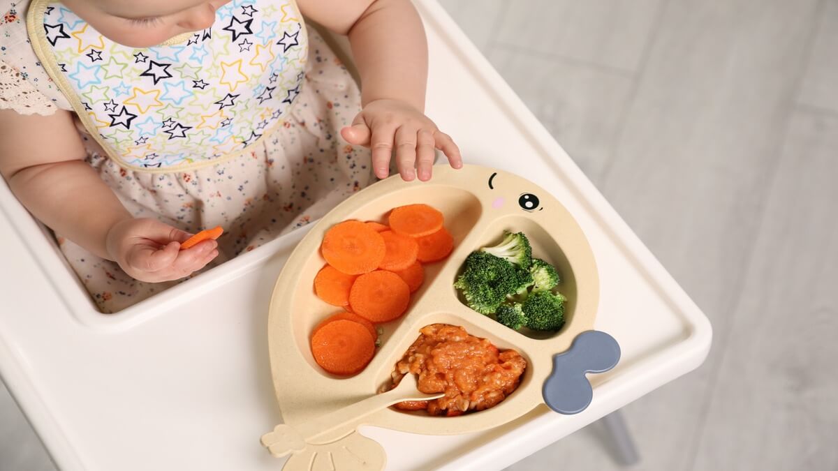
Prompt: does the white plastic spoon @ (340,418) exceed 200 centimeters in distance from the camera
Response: no

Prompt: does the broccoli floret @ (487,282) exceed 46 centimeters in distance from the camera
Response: yes

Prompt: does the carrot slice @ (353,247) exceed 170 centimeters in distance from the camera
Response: no

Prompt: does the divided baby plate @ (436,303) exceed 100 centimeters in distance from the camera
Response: no

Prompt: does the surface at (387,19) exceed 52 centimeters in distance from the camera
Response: yes

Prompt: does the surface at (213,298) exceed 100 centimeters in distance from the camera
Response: no

